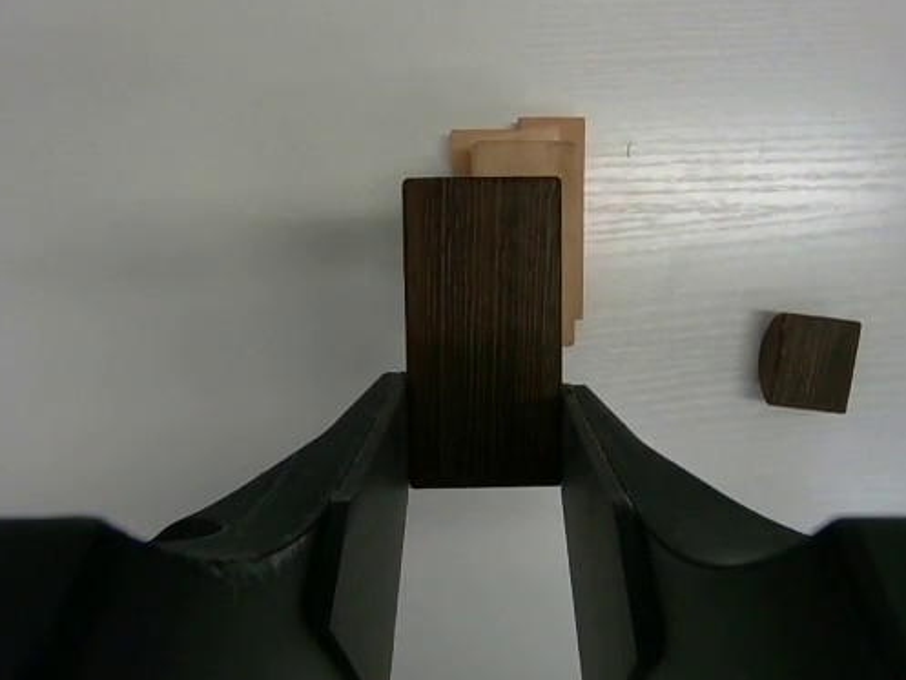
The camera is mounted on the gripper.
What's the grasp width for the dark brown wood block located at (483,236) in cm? 2.9 centimetres
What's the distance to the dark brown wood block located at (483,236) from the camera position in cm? 13.2 centimetres
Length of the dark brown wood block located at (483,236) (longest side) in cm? 5.8 centimetres
